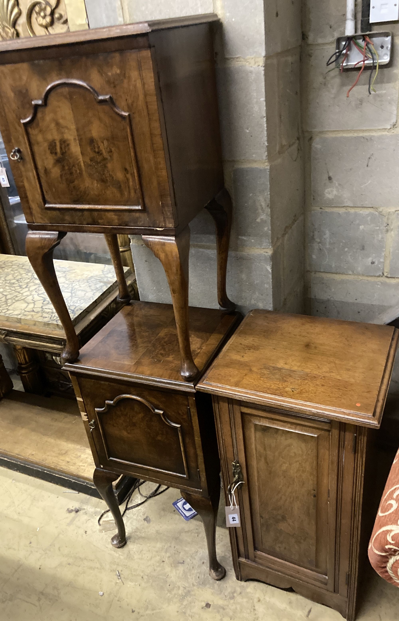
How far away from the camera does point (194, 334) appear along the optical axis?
1.47m

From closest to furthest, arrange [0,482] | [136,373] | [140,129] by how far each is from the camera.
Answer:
[140,129] < [136,373] < [0,482]

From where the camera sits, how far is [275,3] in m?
1.24

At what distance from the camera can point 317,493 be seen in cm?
124

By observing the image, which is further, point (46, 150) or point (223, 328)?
point (223, 328)

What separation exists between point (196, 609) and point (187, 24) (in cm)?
164

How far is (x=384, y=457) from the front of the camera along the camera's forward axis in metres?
1.85

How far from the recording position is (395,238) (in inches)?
61.3

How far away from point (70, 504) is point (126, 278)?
3.11 feet

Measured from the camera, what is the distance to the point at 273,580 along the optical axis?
1491 mm

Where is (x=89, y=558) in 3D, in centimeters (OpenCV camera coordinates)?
(-39, 88, 170)

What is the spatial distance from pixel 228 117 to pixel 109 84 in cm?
43

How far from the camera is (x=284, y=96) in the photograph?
4.55 feet

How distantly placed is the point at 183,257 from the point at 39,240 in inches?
15.9

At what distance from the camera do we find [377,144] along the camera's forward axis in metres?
1.46

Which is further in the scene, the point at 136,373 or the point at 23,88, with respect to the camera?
the point at 136,373

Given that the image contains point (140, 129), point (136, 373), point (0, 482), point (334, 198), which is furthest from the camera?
point (0, 482)

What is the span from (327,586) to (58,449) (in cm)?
119

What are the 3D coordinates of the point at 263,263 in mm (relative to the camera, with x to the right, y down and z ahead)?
(197, -146, 1473)

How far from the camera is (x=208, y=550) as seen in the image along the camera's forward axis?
1595 mm

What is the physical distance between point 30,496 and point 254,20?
74.3 inches

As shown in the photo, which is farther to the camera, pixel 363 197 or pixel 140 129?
pixel 363 197

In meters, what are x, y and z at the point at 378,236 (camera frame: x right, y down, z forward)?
(0.59, -0.24, 1.58)
